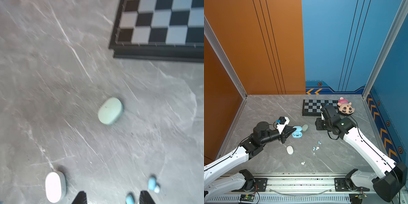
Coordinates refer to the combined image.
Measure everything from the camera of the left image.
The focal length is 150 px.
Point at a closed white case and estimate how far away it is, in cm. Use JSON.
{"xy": [54, 186], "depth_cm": 32.9}
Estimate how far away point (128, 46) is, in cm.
32.5
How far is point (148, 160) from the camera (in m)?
0.302
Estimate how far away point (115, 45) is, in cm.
33.5
